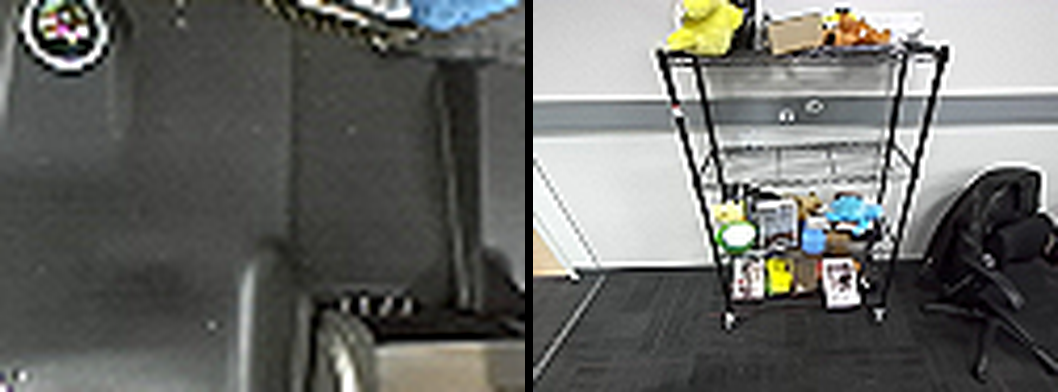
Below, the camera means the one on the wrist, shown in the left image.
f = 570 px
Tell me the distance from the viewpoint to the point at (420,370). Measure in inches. 13in
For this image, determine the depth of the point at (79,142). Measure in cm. 39cm
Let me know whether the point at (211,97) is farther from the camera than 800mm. no
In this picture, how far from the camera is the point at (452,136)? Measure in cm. 55cm
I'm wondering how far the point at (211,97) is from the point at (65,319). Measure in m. 0.19m
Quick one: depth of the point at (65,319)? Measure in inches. 14in
